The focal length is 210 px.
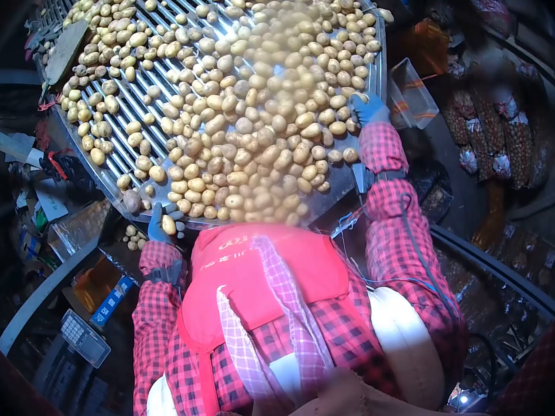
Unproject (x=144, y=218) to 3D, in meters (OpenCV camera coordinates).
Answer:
(-0.378, 0.030, 0.519)

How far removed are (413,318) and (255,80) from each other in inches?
22.17

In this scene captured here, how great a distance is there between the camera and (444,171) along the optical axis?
3.988 feet

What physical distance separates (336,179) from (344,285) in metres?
0.450

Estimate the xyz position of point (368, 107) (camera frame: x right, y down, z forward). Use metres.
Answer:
(0.213, -0.238, 0.432)

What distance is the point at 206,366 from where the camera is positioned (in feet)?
0.517

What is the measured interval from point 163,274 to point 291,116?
1.594 feet

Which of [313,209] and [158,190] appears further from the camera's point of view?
[313,209]

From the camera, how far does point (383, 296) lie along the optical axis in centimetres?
22.9

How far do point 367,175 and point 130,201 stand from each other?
0.602m

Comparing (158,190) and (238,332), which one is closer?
(238,332)

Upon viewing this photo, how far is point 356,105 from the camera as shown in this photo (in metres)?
0.446

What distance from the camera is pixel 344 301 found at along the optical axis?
20.3 centimetres

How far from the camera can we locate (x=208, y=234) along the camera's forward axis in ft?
1.743

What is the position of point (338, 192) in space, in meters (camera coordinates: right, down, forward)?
(0.189, -0.049, 0.642)

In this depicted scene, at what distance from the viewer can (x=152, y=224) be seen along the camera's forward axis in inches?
18.22

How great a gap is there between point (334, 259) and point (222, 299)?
15.8 cm

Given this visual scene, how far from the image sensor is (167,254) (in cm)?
45.2

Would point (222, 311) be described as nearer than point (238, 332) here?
No

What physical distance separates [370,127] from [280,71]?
26.9 cm

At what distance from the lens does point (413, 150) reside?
1.371 meters

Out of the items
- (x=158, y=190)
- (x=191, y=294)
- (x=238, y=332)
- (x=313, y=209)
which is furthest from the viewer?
(x=313, y=209)

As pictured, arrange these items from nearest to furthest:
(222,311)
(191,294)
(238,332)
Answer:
(238,332)
(222,311)
(191,294)
